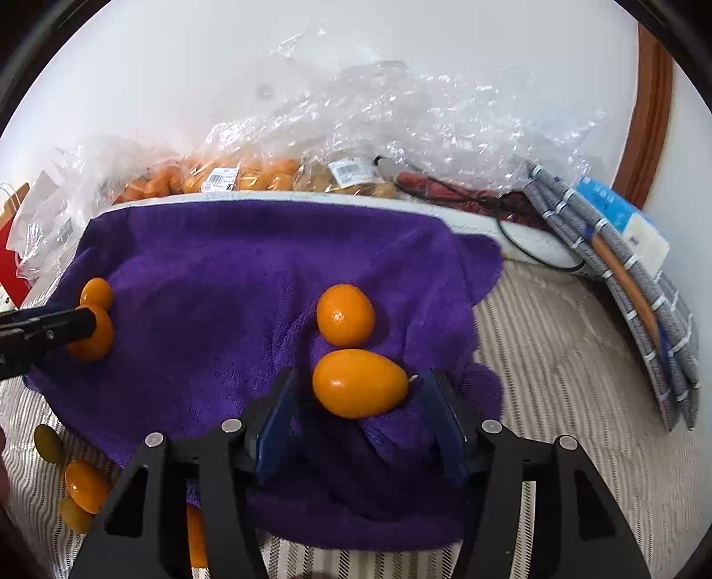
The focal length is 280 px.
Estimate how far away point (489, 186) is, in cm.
22.0
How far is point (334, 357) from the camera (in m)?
0.117
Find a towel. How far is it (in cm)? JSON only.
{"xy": [218, 286], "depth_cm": 18.1}
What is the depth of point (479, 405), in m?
0.103
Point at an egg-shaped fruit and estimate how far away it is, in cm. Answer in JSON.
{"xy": [352, 382], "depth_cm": 11.0}
